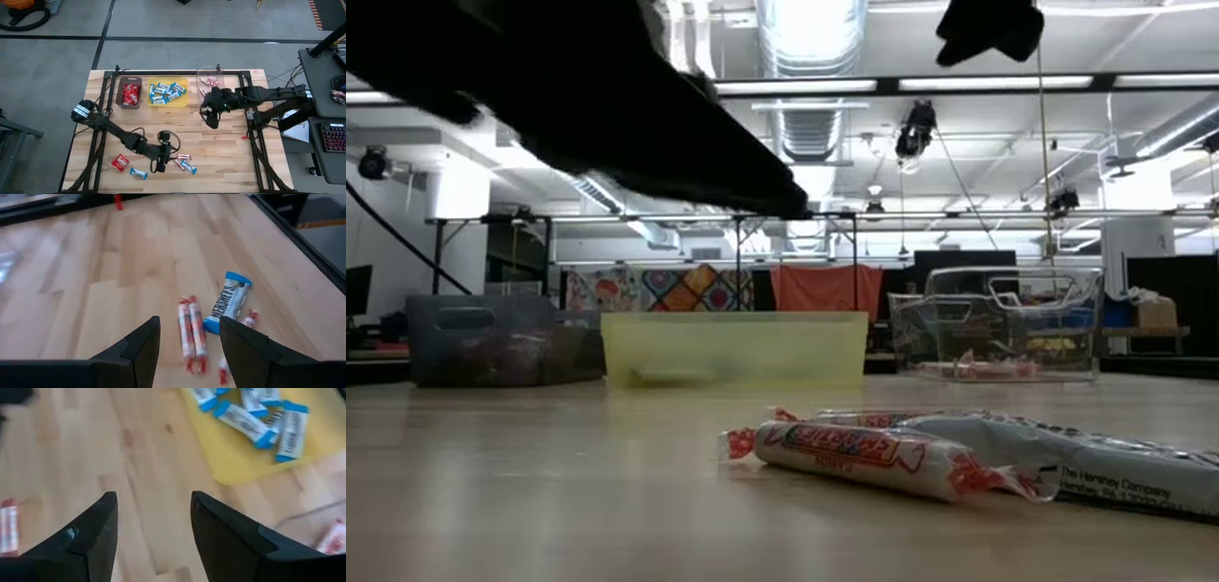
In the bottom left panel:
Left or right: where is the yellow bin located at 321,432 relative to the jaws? right
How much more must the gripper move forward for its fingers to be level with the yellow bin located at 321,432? 0.276 m
